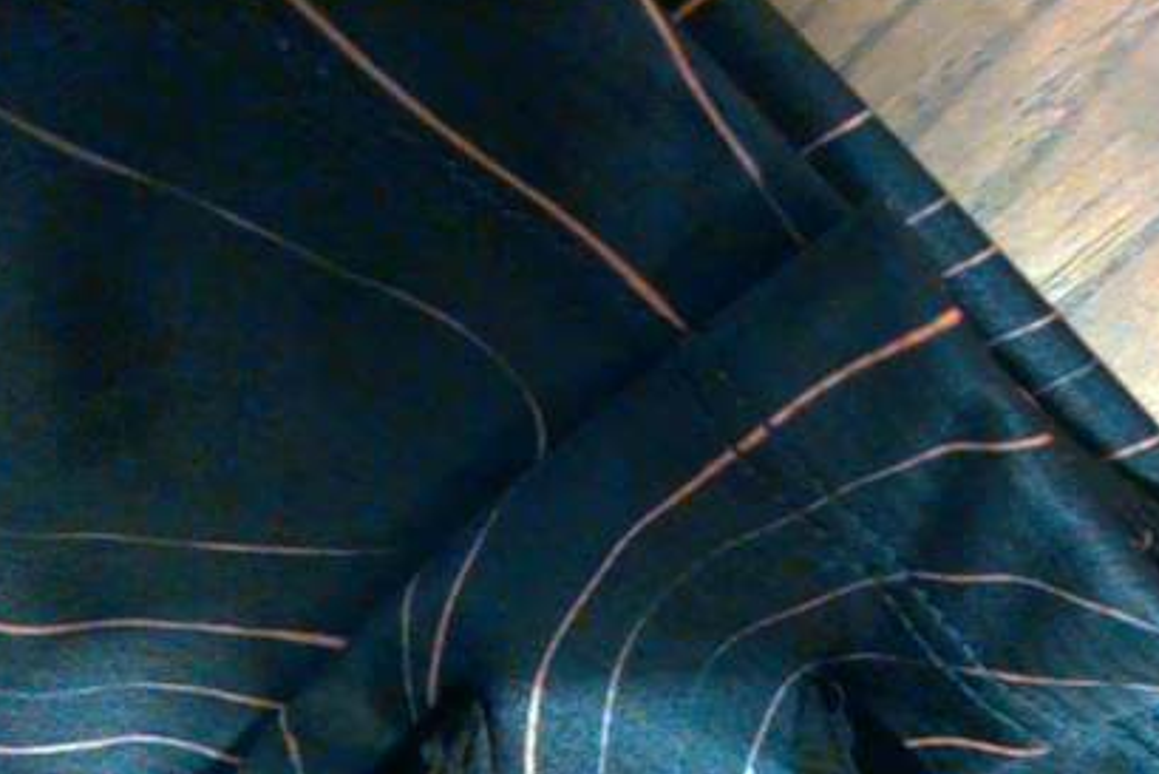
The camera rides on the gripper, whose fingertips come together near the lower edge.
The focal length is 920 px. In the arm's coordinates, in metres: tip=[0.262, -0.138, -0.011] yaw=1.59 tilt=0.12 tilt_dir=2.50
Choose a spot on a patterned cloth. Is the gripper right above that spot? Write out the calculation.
Patterned cloth: pixel (409, 378)
Spot straight below the gripper: (632, 724)
Error right in the picture: about -0.021 m
Error up in the picture: about 0.039 m
Picture right, in the arm's axes = (cos(yaw), sin(yaw)) = (cos(1.59), sin(1.59)) = (-0.019, 1.000)
Picture up, in the arm's axes = (-sin(yaw), cos(yaw)) = (-1.000, -0.019)
Move = error right * picture right + error up * picture up = -0.021 * (-0.019, 1.000) + 0.039 * (-1.000, -0.019) = (-0.039, -0.022) m
Goal = tip + move = (0.262, -0.138) + (-0.039, -0.022) = (0.223, -0.160) m
Length of the move = sqrt((-0.039)^2 + (-0.022)^2) = 0.045 m
Lined up (within 0.02 m)? 0.045 >= 0.02, so no
